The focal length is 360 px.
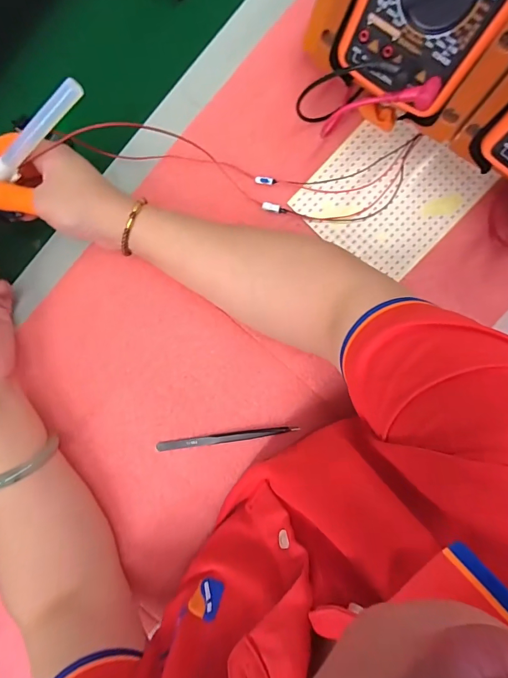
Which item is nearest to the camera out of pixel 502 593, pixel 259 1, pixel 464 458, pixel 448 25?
pixel 502 593

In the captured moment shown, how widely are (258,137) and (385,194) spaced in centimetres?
12.8

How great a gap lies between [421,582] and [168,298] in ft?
0.922

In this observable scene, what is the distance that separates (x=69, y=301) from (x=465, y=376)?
324 millimetres

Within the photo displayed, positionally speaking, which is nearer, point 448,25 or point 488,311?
point 448,25

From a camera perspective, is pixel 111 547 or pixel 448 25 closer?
pixel 448 25

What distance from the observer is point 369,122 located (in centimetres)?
33.1

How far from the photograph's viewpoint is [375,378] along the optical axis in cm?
23.0

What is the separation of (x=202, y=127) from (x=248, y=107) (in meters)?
0.045

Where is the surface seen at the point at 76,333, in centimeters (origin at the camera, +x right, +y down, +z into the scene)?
(-16.7, -0.5, 34.3)

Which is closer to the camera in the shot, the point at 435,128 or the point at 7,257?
the point at 435,128

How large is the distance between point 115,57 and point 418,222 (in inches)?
14.57

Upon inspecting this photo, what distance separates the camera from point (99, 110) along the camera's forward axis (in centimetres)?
41.8

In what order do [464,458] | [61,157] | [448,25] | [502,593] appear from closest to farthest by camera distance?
1. [502,593]
2. [464,458]
3. [448,25]
4. [61,157]

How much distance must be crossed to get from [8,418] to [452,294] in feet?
1.336

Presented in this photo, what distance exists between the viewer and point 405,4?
0.738 feet

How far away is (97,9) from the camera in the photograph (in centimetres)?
37.2

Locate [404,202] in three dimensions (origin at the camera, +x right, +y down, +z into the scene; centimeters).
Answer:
(13.9, -12.5, 33.6)

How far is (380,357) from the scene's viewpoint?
231mm

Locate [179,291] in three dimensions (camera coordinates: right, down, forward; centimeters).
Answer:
(-7.0, -4.5, 34.2)

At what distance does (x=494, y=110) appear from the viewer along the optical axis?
0.254m

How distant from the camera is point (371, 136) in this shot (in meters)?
0.332

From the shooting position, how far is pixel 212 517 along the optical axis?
0.345 metres
